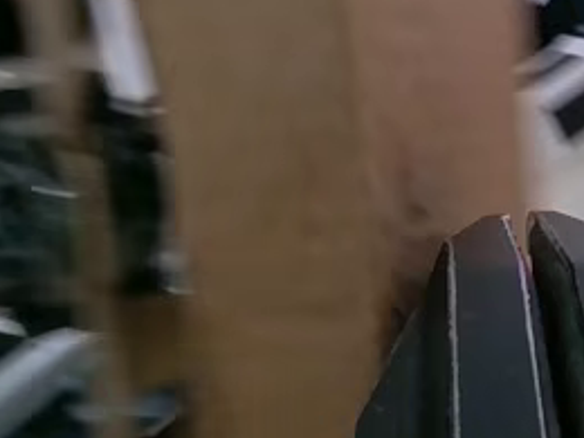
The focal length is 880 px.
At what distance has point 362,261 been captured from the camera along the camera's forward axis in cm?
9.0

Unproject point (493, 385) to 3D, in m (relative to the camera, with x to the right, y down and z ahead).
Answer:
(0.015, 0.012, 0.063)

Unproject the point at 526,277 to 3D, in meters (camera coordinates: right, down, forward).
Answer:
(0.020, 0.005, 0.074)

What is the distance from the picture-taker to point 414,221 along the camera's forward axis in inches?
3.60

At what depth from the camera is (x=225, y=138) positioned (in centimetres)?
10.1

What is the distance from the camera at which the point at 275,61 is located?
94mm

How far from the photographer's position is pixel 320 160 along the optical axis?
9.2 cm

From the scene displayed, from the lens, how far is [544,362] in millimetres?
65

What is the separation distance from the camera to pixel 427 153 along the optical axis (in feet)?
0.313

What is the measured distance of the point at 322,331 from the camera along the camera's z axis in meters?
0.095

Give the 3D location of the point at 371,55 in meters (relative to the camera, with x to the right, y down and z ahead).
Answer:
(0.008, -0.017, 0.090)

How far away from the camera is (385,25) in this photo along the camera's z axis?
92 millimetres
